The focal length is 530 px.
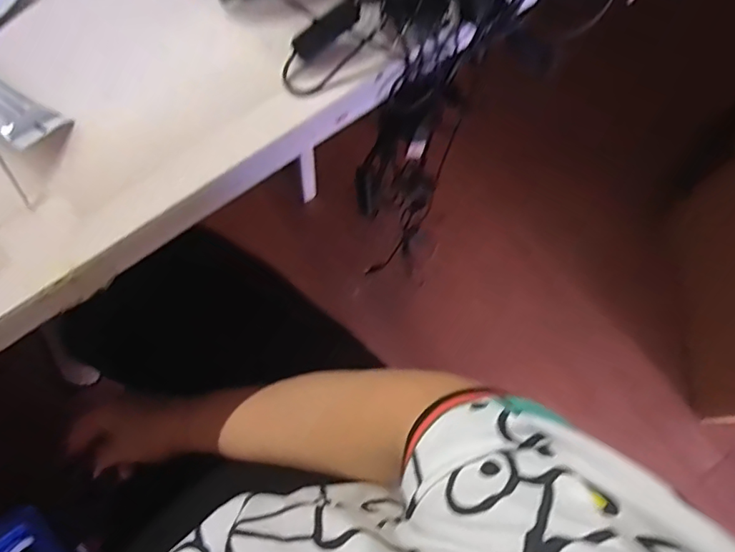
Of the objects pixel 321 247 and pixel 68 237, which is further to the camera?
pixel 321 247

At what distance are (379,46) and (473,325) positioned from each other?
2.852 ft

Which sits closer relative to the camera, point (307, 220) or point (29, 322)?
point (29, 322)

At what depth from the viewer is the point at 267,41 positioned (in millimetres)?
334

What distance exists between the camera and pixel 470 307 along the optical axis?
113.3cm

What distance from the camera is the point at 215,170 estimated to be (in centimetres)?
30.7

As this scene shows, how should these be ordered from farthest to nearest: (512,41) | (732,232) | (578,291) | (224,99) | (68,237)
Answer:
(578,291), (732,232), (512,41), (224,99), (68,237)

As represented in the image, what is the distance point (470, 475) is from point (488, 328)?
3.095 feet

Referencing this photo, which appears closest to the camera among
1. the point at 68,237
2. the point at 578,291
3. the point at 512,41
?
the point at 68,237

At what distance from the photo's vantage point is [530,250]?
1.13 meters

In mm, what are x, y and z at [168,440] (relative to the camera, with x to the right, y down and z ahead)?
(-161, 132, 403)

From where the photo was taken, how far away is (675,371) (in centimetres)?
106.4

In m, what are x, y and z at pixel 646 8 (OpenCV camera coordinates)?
(0.647, -0.621, 1.364)

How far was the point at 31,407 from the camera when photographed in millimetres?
506

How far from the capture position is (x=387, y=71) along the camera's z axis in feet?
1.11

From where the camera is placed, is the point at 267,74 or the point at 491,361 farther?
the point at 491,361

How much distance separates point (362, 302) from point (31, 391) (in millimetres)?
672

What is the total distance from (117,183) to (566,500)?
0.27m

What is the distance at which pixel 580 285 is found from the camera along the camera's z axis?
1.13m

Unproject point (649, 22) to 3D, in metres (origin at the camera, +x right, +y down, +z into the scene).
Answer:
(0.668, -0.602, 1.393)

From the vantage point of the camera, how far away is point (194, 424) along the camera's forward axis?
0.40 meters

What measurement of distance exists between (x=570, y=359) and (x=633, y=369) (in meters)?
0.12

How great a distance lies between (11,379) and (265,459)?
0.30m
